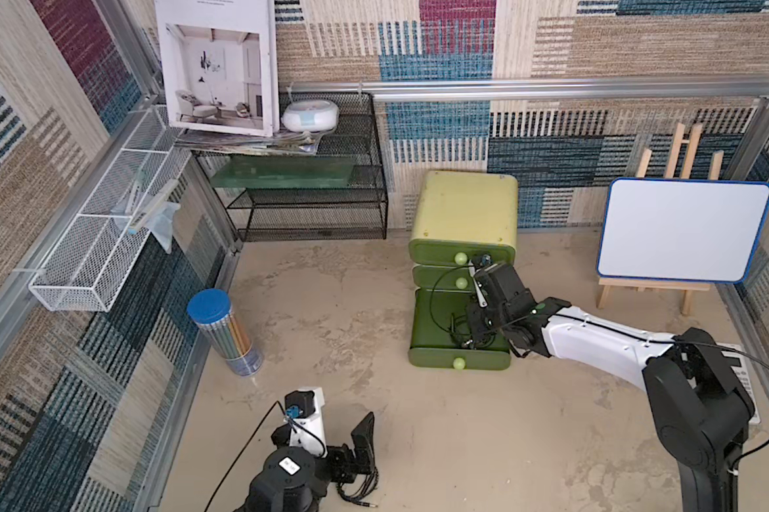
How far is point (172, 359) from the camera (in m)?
1.012
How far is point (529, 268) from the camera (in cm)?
116.7
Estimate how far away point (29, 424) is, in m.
0.670
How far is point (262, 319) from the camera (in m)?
1.083
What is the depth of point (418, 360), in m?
0.979
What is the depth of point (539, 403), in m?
0.959
